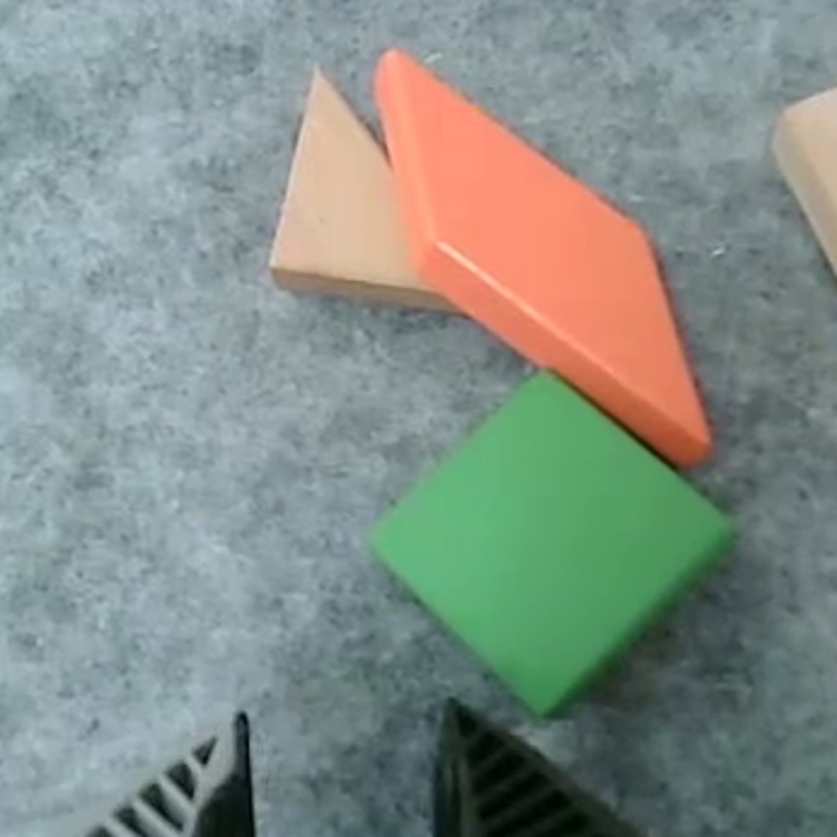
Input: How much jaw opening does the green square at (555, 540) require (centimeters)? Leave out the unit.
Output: 3.4
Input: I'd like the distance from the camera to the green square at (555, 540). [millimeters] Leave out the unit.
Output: 139
